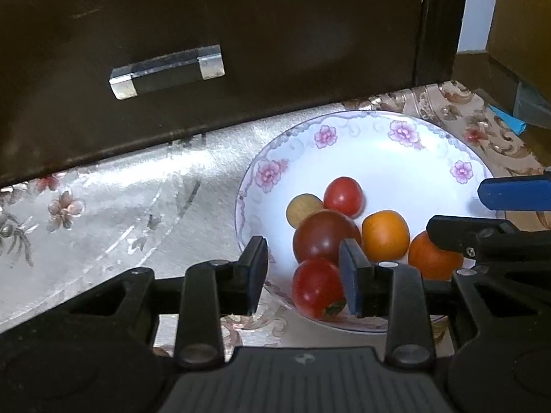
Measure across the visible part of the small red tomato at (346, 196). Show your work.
Real size ~ 2.9 cm
Endpoints: (326, 189), (365, 203)
Apparent size = sqrt((365 - 326)**2 + (203 - 189)**2) = 41 px
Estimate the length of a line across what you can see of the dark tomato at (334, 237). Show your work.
Real size ~ 4.0 cm
Endpoints: (293, 236), (361, 238)
Apparent size = sqrt((361 - 293)**2 + (238 - 236)**2) = 68 px
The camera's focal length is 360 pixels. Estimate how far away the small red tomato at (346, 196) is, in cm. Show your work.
Distance = focal length * real size / apparent size = 360 * 2.9 / 41 = 25.5 cm
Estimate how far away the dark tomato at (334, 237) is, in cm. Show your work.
Distance = focal length * real size / apparent size = 360 * 4.0 / 68 = 21.2 cm
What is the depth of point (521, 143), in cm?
30.4
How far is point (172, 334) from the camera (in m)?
0.202
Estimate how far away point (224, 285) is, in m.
0.103
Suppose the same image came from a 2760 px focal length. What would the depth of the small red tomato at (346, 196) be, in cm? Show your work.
Distance = focal length * real size / apparent size = 2760 * 2.9 / 41 = 195.2 cm
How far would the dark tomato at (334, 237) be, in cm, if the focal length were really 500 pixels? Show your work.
Distance = focal length * real size / apparent size = 500 * 4.0 / 68 = 29.4 cm
